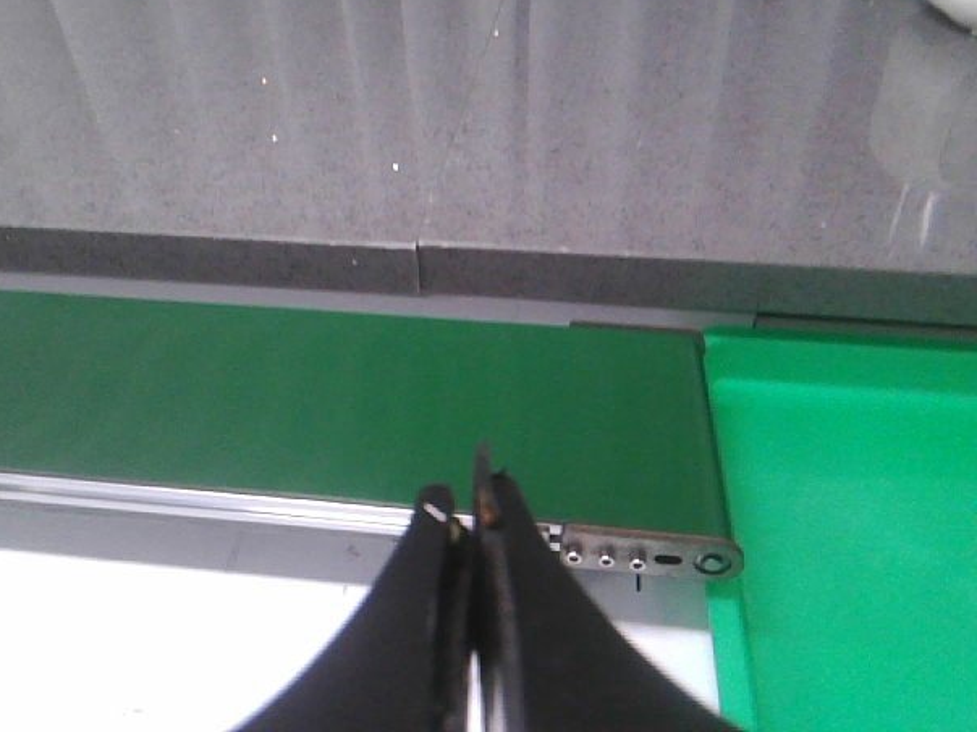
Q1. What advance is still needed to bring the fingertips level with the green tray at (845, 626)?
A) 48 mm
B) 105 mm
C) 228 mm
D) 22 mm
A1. C)

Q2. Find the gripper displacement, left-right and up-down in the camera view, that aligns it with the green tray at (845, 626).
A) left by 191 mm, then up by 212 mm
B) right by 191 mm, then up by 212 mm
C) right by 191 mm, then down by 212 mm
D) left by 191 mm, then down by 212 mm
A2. C)

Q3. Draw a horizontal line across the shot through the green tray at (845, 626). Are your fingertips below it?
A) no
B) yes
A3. A)

